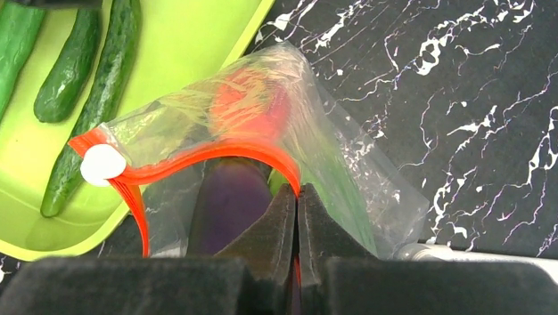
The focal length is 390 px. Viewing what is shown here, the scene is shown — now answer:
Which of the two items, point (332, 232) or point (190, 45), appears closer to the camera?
point (332, 232)

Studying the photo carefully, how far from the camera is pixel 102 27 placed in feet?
1.266

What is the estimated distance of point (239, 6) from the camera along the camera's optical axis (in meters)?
0.394

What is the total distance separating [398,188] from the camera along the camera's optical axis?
15.35 inches

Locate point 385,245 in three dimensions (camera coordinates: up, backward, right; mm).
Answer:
(-87, -383, 106)

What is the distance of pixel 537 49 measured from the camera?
40.1cm

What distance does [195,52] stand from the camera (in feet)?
1.279

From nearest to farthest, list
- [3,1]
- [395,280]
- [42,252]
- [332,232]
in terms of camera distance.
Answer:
[395,280]
[332,232]
[42,252]
[3,1]

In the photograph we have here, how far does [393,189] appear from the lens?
0.390 m

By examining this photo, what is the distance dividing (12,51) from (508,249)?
0.521 meters

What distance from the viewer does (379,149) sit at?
0.392 meters

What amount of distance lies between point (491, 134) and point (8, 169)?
483 millimetres

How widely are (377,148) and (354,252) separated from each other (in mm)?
321

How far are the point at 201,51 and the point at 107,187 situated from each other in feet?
0.524

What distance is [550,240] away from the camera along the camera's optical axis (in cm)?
38.9

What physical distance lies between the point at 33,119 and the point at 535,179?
51.2 cm

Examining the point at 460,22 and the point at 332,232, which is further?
the point at 460,22

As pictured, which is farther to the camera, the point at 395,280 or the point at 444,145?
the point at 444,145

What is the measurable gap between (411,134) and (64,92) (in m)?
0.337

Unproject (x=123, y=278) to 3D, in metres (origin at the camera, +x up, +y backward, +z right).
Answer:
(-0.010, -0.034, -0.013)

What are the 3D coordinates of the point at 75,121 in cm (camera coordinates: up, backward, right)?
(3.5, -38.2, -19.6)

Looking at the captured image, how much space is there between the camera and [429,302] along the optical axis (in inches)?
1.24

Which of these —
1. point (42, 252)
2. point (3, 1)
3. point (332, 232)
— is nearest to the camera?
point (332, 232)
